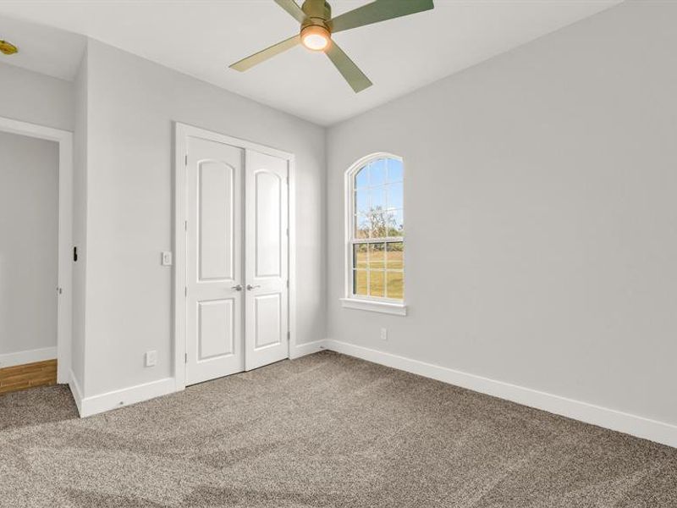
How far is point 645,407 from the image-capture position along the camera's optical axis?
8.04ft

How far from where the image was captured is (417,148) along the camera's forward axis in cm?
375

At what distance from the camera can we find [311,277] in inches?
179

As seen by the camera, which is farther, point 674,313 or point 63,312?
point 63,312

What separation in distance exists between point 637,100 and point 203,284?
3.63m

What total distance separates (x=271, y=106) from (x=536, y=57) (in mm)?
2576

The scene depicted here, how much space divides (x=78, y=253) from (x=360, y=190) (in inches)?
116

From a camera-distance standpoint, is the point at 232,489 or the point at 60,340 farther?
the point at 60,340

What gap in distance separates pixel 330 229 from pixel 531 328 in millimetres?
2533

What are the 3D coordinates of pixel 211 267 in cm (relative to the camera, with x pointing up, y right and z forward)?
(-13, -123, 353)

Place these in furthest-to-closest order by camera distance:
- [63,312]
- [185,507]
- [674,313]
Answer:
1. [63,312]
2. [674,313]
3. [185,507]

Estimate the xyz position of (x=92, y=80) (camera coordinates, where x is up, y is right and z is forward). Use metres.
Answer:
(1.34, -1.90, 2.79)

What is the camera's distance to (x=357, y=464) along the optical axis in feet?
6.92

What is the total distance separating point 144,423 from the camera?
2577 millimetres

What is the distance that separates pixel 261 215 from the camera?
13.1 ft

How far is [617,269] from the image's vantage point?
2565 millimetres

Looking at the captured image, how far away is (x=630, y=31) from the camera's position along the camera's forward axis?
2500 mm

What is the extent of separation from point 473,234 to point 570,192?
0.80 m

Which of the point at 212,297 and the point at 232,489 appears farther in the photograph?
the point at 212,297

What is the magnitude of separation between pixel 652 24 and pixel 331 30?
83.5 inches

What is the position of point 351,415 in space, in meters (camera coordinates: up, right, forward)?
(-1.21, 0.09, 2.77)

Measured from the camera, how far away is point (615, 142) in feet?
8.41

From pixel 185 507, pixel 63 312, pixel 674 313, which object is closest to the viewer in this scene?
pixel 185 507
